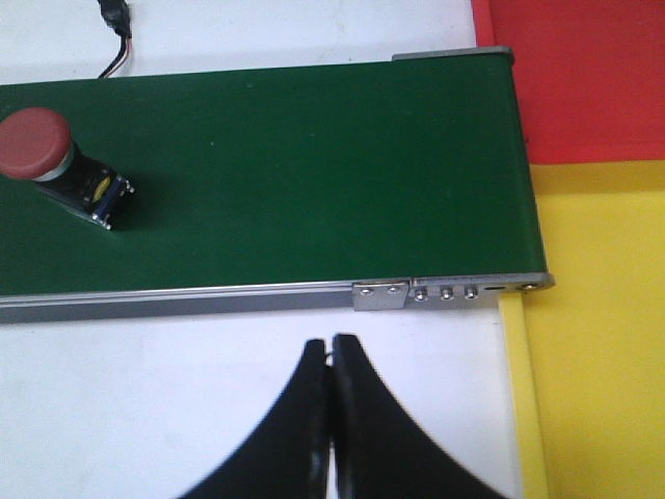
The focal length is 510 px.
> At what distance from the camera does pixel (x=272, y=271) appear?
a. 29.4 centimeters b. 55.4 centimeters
a
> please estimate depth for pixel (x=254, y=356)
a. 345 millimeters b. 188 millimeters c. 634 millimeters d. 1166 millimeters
a
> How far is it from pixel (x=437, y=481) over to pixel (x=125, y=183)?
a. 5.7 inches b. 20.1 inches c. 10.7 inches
c
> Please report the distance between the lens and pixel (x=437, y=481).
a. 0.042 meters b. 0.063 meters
b
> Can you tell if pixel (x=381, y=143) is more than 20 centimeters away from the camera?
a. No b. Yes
b
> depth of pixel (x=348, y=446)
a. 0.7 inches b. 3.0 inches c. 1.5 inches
b
